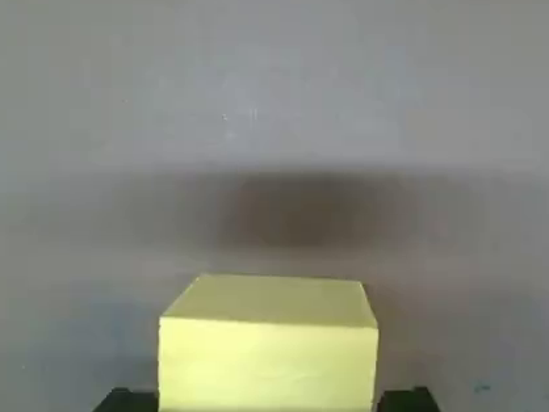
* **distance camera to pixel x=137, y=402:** 13.0 centimetres.
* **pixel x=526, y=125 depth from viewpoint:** 18.8 centimetres.
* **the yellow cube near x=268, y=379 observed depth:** 13.6 centimetres.
